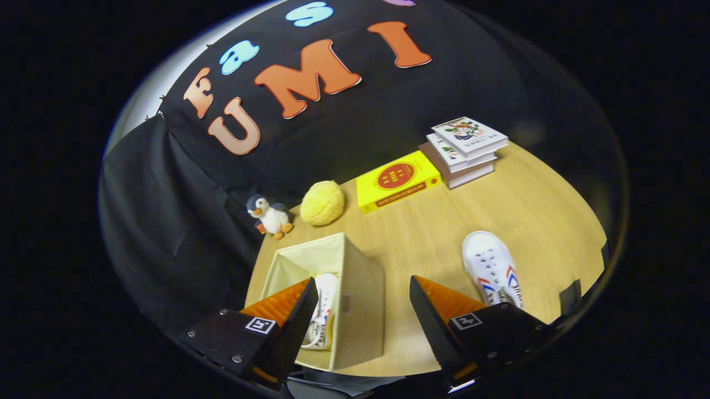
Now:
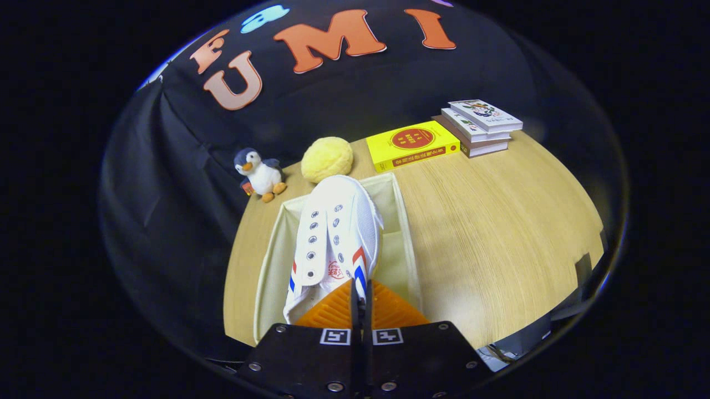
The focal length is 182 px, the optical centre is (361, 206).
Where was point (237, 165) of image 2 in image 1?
[249, 210]
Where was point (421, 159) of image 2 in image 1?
[402, 197]
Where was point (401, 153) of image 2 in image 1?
[383, 194]
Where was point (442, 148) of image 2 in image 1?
[423, 184]
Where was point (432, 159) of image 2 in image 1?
[413, 196]
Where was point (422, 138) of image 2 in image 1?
[404, 174]
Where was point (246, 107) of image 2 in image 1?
[251, 152]
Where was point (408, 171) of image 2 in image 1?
[390, 210]
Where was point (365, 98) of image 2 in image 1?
[353, 137]
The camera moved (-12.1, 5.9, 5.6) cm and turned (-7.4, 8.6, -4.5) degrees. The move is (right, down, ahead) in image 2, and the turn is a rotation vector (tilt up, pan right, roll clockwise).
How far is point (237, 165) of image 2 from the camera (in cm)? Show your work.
Match in image 1: (249, 210)
Lens distortion: too large to triangulate
Depth ≈ 49.7 cm
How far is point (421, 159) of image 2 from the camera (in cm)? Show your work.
Match in image 1: (402, 197)
Lens distortion: too large to triangulate
Depth ≈ 48.3 cm
